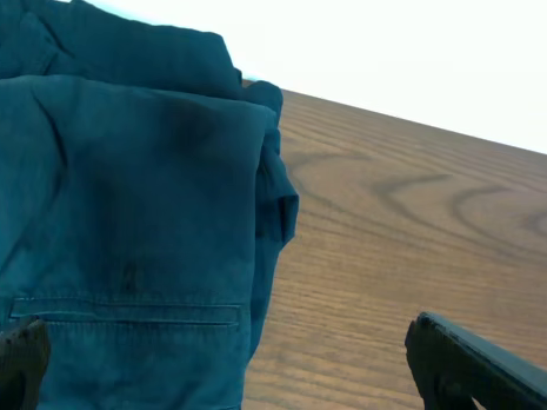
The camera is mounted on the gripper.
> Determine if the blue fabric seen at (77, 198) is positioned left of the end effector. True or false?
true
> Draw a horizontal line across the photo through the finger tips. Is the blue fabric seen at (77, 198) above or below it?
above
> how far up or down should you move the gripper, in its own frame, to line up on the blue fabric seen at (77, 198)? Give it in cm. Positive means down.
3.9
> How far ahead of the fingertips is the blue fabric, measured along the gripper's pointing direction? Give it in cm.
15.6
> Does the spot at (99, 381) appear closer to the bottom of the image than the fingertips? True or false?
true
